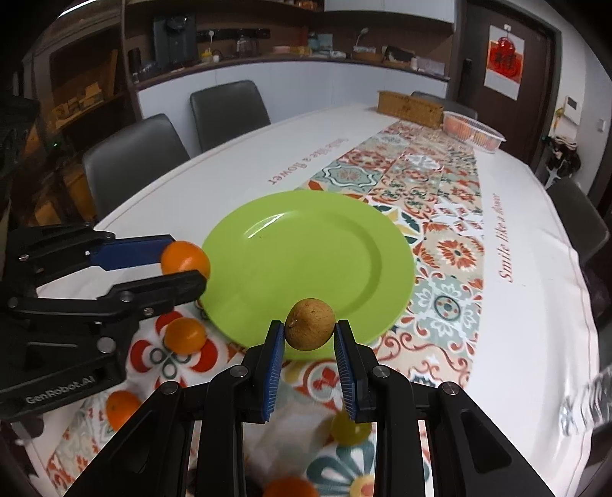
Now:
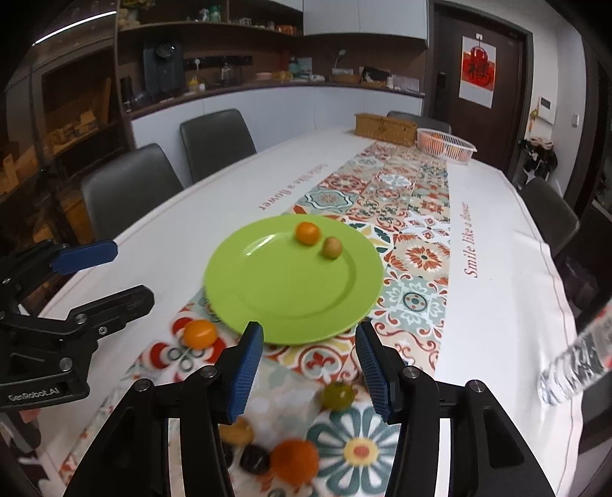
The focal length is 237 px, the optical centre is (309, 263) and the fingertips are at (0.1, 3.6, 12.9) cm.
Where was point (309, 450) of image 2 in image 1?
[308, 489]
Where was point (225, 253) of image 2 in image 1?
[225, 232]
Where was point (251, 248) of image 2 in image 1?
[257, 228]
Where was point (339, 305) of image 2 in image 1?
[360, 308]
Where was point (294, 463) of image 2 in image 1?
out of view
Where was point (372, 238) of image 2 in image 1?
[399, 224]
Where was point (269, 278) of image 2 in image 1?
[275, 267]
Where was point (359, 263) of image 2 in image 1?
[385, 254]
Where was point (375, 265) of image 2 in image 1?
[404, 258]
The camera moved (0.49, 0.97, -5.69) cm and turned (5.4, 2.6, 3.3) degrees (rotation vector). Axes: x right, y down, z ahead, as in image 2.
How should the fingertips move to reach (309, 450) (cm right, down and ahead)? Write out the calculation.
Match in image 1: (308, 489)
Lens distortion: too large to triangulate
Depth by eye ≈ 12.9 cm
Right of the camera ≈ 0.0 cm
Down from the camera ≈ 13.4 cm
Offset = (right, down, depth) - fingertips = (0.0, 13.4, 12.9) - (0.1, 3.6, 12.9) = (-0.1, 9.8, 0.0) cm
Would closing now pinch that exact spot? no
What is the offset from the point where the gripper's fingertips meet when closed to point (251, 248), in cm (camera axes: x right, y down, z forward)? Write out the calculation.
Match in image 1: (257, 228)
Lens distortion: small
Corrected for the turn = (257, 228) rotated by (-5.4, -2.6, -3.3) degrees = (245, 254)
Disparity in x = 245 - 251 = -6 px, too small to triangulate
Depth by eye ≈ 32.8 cm
Right of the camera ≈ -8.2 cm
Down from the camera ≈ -2.1 cm
Offset = (right, down, depth) - fingertips = (-8.2, -2.1, 32.8) - (0.1, 3.6, 12.9) = (-8.3, -5.7, 19.9) cm
Would closing now pinch that exact spot? no
